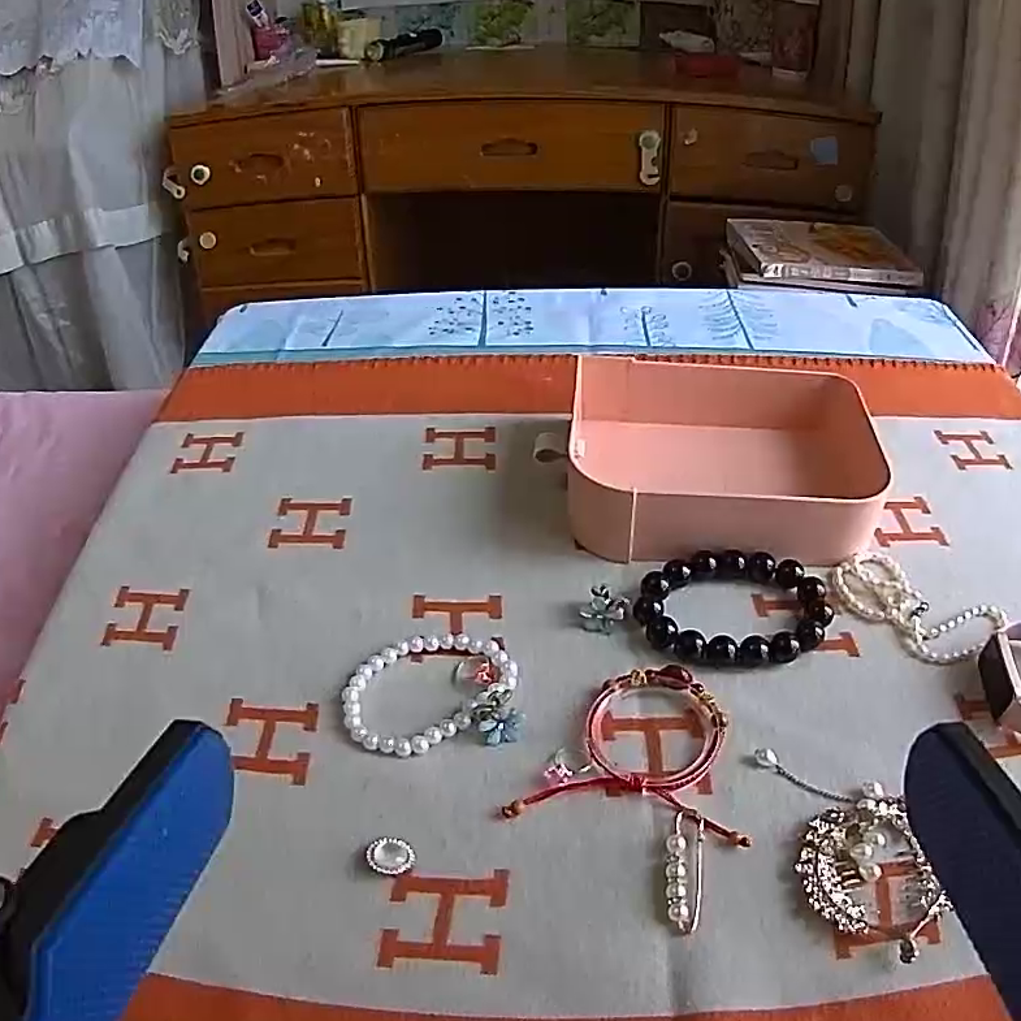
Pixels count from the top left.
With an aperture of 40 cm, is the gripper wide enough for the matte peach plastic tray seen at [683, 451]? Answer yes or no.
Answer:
Yes.
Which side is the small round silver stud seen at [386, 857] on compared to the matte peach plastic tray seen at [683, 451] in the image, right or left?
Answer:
Left.
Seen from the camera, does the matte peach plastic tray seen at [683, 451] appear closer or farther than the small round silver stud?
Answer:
Farther.
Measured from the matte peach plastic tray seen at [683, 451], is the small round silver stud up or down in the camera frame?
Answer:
Down.
